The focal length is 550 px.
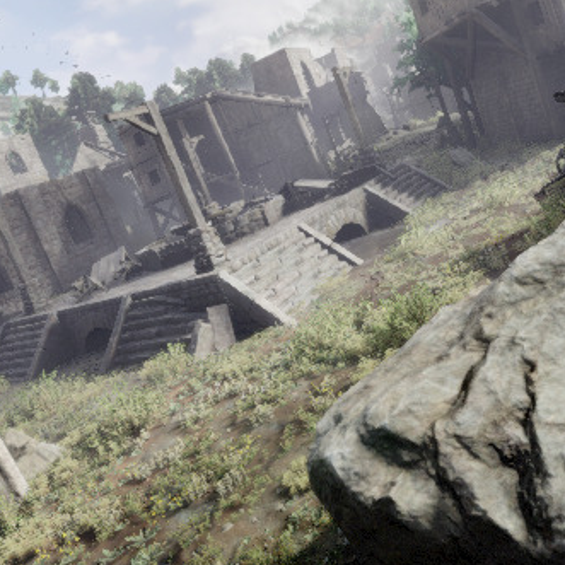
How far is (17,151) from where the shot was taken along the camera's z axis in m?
62.8

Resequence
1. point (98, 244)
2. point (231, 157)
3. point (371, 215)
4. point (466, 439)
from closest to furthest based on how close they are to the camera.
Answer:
point (466, 439)
point (371, 215)
point (231, 157)
point (98, 244)

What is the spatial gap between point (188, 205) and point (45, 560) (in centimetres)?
886

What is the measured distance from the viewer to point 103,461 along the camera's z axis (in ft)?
33.5

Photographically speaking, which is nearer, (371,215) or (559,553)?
(559,553)

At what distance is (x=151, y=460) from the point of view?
918 cm

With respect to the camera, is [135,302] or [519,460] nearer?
[519,460]

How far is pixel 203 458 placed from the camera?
28.8 feet

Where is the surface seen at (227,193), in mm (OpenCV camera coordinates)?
(-3943, -6737, 40437)

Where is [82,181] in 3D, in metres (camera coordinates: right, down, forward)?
(-14.46, -7.59, 40.80)

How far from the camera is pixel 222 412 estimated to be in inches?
398

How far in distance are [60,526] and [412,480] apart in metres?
6.42

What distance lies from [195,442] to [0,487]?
3248mm

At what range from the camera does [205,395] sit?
11.2m

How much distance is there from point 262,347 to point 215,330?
1691 millimetres

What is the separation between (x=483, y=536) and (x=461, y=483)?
29 cm

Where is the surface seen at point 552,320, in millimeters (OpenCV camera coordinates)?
(2089, 280, 4128)

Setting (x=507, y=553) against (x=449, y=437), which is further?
(x=449, y=437)

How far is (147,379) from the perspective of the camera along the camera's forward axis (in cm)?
1367

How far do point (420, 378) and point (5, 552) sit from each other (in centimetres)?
687

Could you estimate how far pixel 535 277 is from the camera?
463cm

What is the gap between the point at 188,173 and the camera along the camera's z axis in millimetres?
40704

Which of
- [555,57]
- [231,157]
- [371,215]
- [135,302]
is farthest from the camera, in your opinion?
[231,157]
